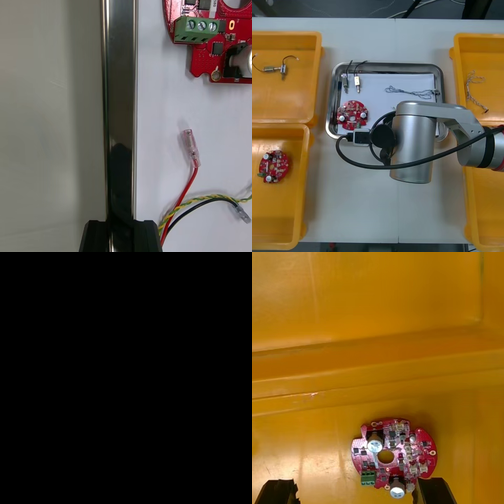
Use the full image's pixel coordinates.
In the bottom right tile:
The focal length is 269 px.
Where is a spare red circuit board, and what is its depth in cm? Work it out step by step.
Location: (394, 462)
Endpoints: (353, 440), (432, 472)
Size in pixels = sqrt((432 - 353)^2 + (472 - 440)^2) = 85 px
Real size: about 9.2 cm
Distance from the camera = focal length * real size / size in pixels = 269 * 9.2 / 85 = 29.1 cm
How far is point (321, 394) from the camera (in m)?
0.20
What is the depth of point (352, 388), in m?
0.20
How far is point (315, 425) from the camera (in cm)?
28.2
